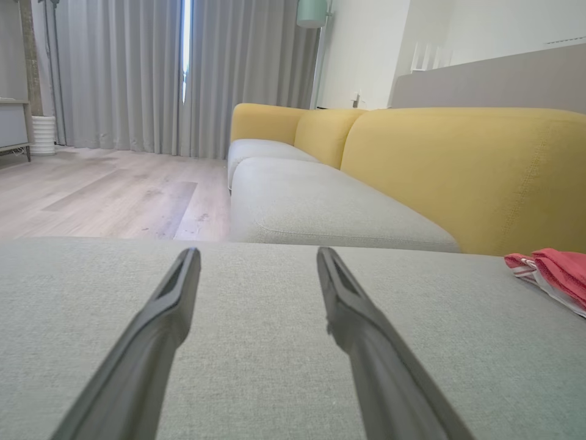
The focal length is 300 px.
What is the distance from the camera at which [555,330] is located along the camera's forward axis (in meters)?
0.362

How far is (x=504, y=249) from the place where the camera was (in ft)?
2.540

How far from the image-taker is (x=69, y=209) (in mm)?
1441

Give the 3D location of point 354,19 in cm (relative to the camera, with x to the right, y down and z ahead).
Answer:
(49.7, -163.1, 252.8)

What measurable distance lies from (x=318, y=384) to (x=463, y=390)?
12.2 centimetres

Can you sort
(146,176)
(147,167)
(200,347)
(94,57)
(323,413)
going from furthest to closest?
(94,57) > (147,167) > (146,176) > (200,347) > (323,413)

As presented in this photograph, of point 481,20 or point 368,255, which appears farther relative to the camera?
point 481,20

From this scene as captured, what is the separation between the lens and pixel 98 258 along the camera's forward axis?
363 mm

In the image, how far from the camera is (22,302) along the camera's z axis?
258 millimetres

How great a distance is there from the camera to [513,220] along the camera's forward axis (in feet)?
2.468

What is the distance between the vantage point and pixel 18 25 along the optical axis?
2383 mm

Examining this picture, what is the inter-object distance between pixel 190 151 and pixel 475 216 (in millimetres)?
3321

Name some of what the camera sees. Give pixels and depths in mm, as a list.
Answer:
- fabric (256, 251): 454 mm

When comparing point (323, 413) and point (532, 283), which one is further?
point (532, 283)

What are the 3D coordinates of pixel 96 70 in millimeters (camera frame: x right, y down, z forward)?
(-2154, -1658, 3063)

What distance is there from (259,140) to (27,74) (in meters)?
2.201

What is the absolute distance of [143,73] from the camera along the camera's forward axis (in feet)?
10.405

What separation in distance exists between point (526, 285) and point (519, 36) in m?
1.448
